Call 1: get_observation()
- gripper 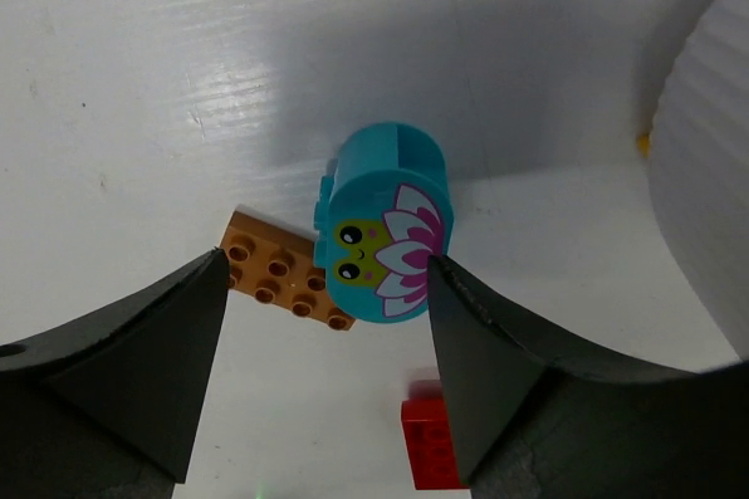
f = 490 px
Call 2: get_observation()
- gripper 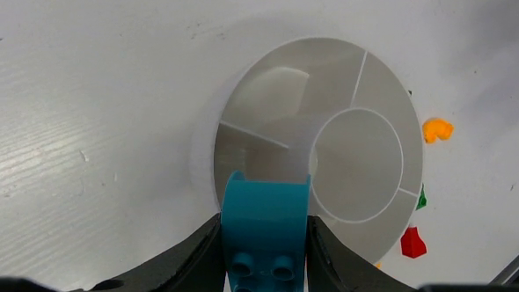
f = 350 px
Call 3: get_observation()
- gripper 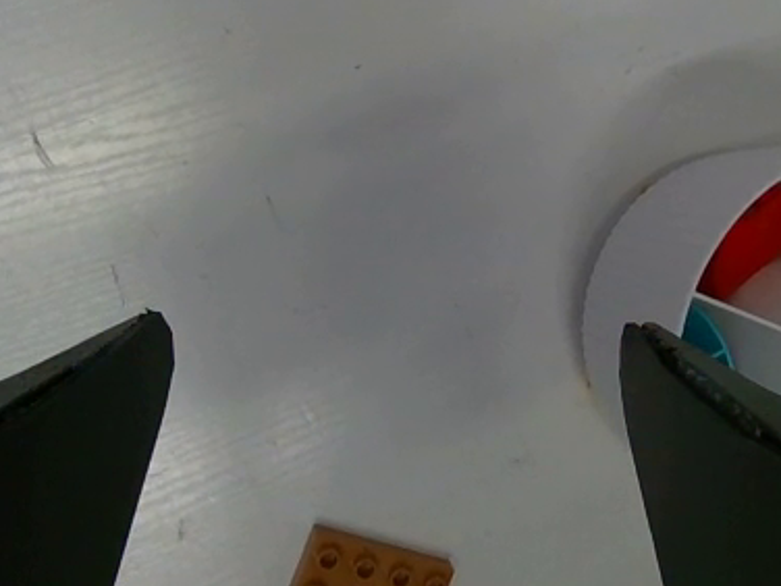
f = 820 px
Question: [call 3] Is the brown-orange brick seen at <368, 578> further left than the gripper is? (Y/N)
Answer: Y

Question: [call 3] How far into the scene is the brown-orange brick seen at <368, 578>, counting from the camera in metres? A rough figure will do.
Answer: 0.33 metres

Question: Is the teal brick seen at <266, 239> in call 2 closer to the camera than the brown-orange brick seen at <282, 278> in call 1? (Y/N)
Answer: Y

